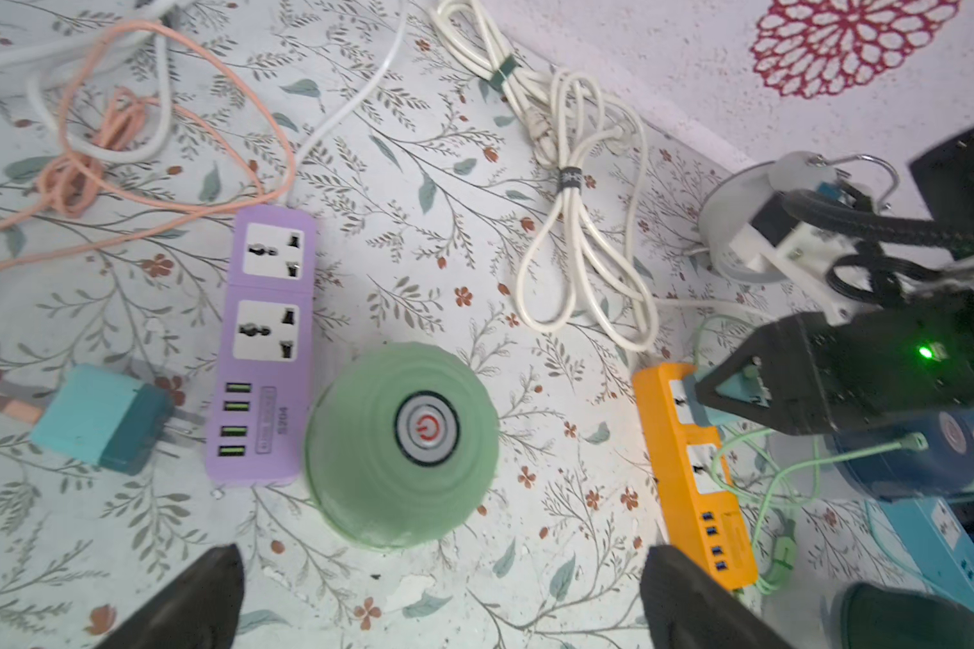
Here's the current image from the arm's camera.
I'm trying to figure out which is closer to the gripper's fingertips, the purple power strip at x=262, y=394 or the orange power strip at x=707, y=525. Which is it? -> the purple power strip
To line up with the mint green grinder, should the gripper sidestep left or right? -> left
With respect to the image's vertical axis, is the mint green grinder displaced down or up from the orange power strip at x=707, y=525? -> up
